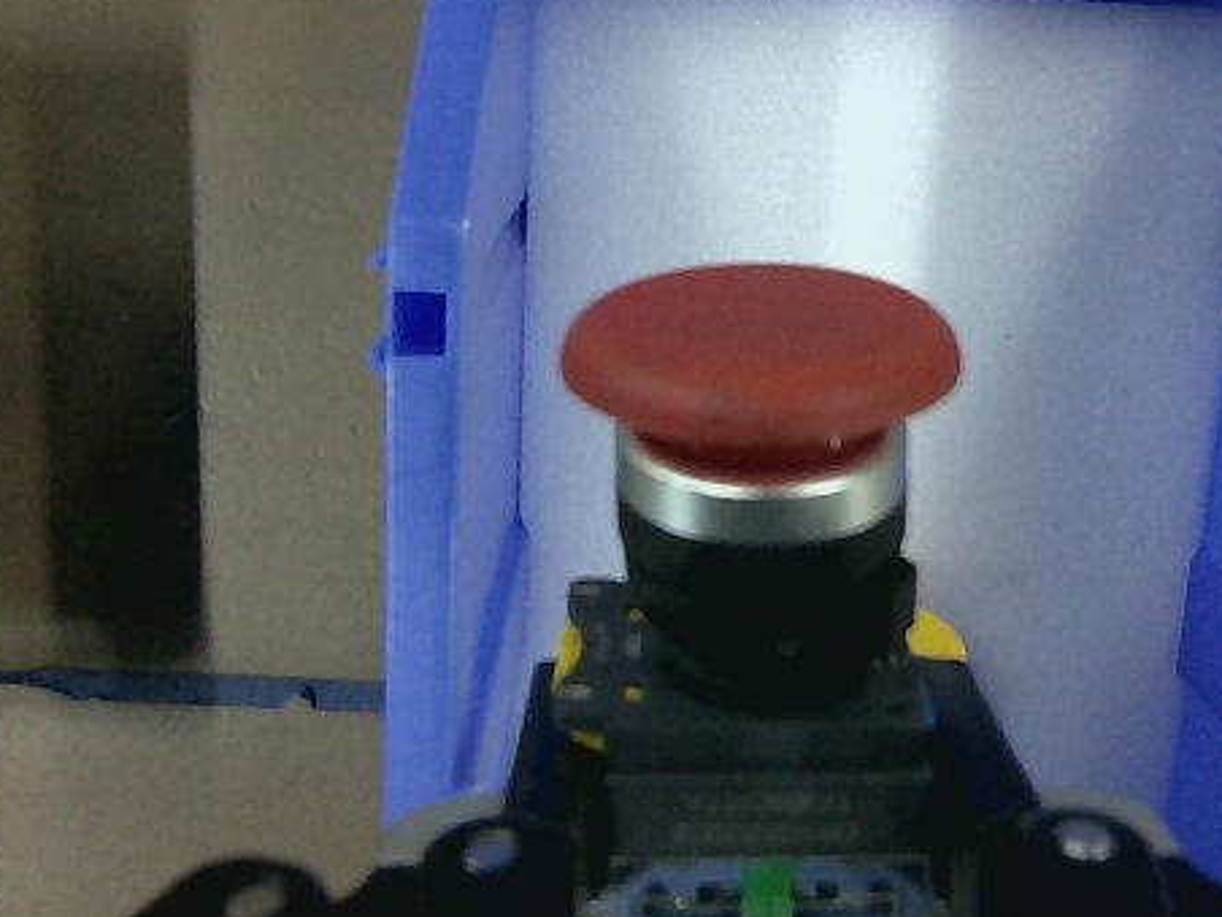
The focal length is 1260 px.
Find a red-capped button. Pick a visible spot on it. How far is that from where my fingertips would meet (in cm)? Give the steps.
Where the fingertips would meet: pixel (749, 737), depth: about 16.0 cm
Red-capped button: pixel (744, 366), depth: about 12.8 cm
Forward = object depth - fingertip depth = 12.8 - 16.0 = -3.2 cm
Right of the fingertips: about -0.3 cm
Down from the fingertips: about -4.9 cm
Total distance = sqrt(forward^2 + right^2 + down^2) = sqrt((-3.2)^2 + (-0.3)^2 + (-4.9)^2) = 5.9 cm
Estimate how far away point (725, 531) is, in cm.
12.7
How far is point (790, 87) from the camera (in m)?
0.30
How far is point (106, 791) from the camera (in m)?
0.36
